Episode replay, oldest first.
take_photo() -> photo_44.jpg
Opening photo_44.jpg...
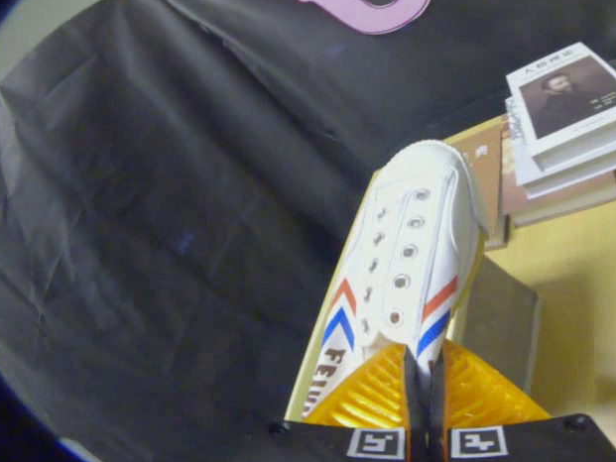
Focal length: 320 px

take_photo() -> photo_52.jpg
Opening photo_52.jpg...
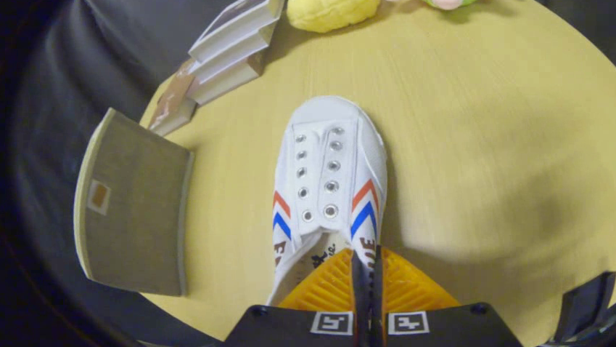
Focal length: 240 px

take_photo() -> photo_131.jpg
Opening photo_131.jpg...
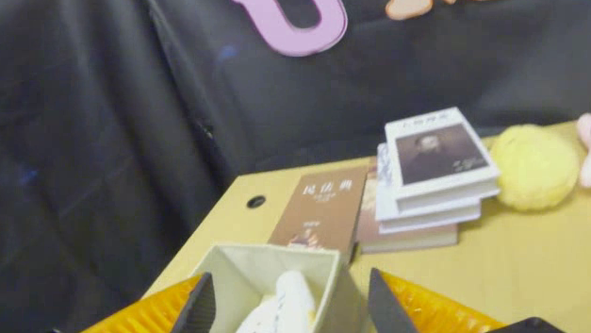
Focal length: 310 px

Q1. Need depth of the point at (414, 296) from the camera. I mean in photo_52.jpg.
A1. 0.09 m

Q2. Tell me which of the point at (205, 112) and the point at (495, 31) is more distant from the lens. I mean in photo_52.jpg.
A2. The point at (205, 112)

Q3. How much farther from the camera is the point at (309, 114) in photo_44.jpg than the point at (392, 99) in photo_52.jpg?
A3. 0.71 m

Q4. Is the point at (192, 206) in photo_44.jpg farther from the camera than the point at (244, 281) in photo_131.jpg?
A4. Yes

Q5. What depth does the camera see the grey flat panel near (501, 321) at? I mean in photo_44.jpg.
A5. 0.24 m

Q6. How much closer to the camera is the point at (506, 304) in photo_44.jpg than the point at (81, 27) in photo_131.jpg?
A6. 0.41 m

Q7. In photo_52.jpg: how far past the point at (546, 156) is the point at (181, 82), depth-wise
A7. 0.35 m

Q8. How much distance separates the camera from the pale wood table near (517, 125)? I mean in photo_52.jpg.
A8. 0.15 m

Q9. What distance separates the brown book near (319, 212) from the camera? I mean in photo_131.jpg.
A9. 0.58 m

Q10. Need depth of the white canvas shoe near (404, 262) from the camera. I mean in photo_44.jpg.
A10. 0.14 m

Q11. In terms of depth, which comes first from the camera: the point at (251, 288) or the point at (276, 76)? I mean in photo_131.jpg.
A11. The point at (251, 288)

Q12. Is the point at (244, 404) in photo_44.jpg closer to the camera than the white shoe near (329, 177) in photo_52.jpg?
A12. No

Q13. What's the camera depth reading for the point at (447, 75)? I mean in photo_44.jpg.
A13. 0.67 m

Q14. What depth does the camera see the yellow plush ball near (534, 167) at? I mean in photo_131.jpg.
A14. 0.37 m

